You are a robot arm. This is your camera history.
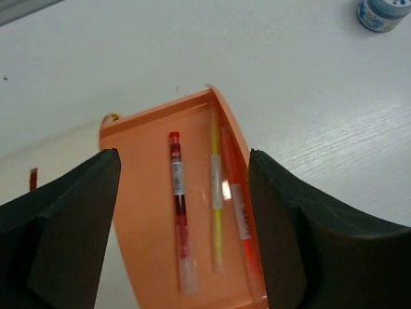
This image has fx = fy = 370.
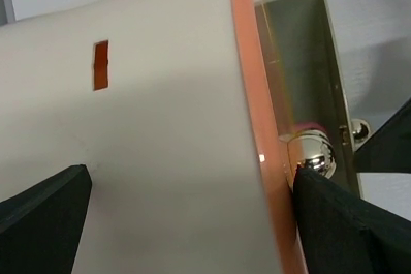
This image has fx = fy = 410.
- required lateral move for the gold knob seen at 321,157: right
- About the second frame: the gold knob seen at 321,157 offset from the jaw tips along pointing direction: 1.6 cm
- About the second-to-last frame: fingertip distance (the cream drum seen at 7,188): 19.5 cm
